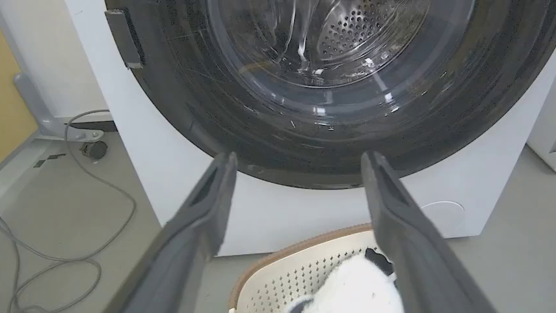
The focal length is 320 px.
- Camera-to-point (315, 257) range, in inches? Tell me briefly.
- The depth is 20.2 inches.
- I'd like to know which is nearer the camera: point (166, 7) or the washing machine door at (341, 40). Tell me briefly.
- Point (166, 7) is the nearer one.
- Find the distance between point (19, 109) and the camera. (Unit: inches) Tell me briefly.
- Close to 37.0 inches.
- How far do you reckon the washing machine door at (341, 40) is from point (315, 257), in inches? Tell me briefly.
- The distance is about 13.1 inches.
